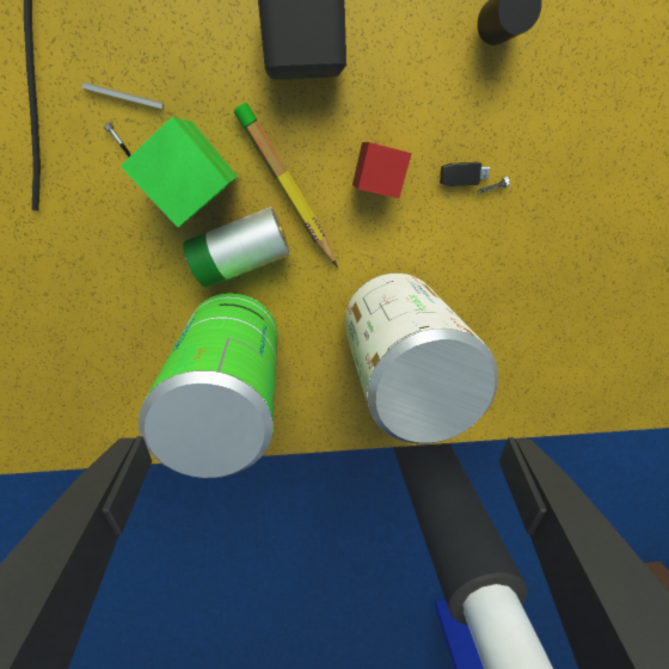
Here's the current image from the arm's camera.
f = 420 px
> Need to know the nearer one: the plug seen at (464, 173) or the can seen at (215, 391). Answer in a sentence.
That's the can.
> Answer this for the image: the cube seen at (381, 170) closer to the camera than the charger seen at (302, 38)? Return a boolean.
false
> Which one's further back, the block seen at (179, 170) or the battery seen at (237, 247)? Answer in a sentence.
The battery is further away.
> Identify the one closer to the camera: the surface at (493, 302) or the pencil seen at (282, 177). Answer in a sentence.
It's the pencil seen at (282, 177).
> The surface at (515, 166) — depth, in meters? Roughly is fine. Answer in a sentence.
Its depth is about 0.29 m.
> Along the viewing direction, how far away is the surface at (97, 53), in meters? Roughly is fine. Answer in a sentence.
That's 0.24 m.
